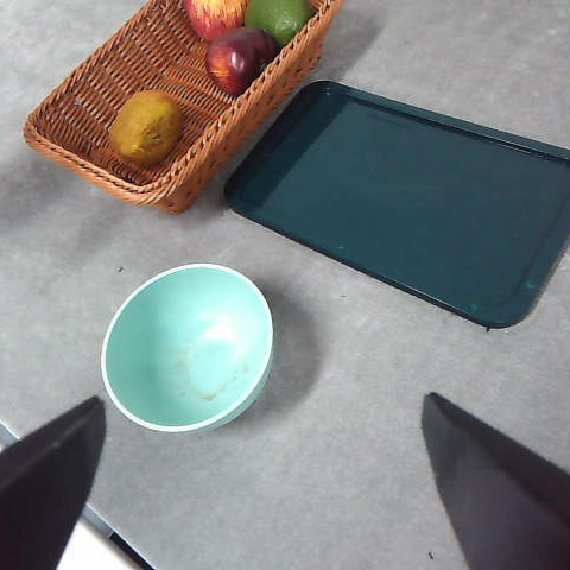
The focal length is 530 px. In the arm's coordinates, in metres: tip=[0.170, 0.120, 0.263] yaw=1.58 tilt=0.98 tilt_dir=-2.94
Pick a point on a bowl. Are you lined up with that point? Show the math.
Bowl: pixel (187, 353)
Going straight down, the gripper lands at: (371, 551)
Error right in the picture ≈ -0.124 m
Error up in the picture ≈ 0.136 m
Picture right, in the arm's axes = (cos(yaw), sin(yaw)) = (cos(1.58), sin(1.58)) = (-0.009, 1.000)
Picture up, in the arm's axes = (-sin(yaw), cos(yaw)) = (-1.000, -0.009)
Move = error right * picture right + error up * picture up = -0.124 * (-0.009, 1.000) + 0.136 * (-1.000, -0.009) = (-0.135, -0.125) m
New position = tip + move = (0.170, 0.120) + (-0.135, -0.125) = (0.035, -0.005) m
Distance to move = sqrt((-0.135)^2 + (-0.125)^2) = 0.184 m
Lined up (within 0.02 m)? 0.184 >= 0.02, so no
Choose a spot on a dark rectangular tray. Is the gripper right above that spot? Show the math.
Dark rectangular tray: pixel (458, 213)
Going straight down, the gripper lands at: (371, 551)
Error right in the picture ≈ 0.091 m
Error up in the picture ≈ 0.232 m
Picture right, in the arm's axes = (cos(yaw), sin(yaw)) = (cos(1.58), sin(1.58)) = (-0.009, 1.000)
Picture up, in the arm's axes = (-sin(yaw), cos(yaw)) = (-1.000, -0.009)
Move = error right * picture right + error up * picture up = 0.091 * (-0.009, 1.000) + 0.232 * (-1.000, -0.009) = (-0.233, 0.089) m
New position = tip + move = (0.170, 0.120) + (-0.233, 0.089) = (-0.063, 0.209) m
Distance to move = sqrt((-0.233)^2 + 0.089^2) = 0.249 m
Lined up (within 0.02 m)? 0.249 >= 0.02, so no
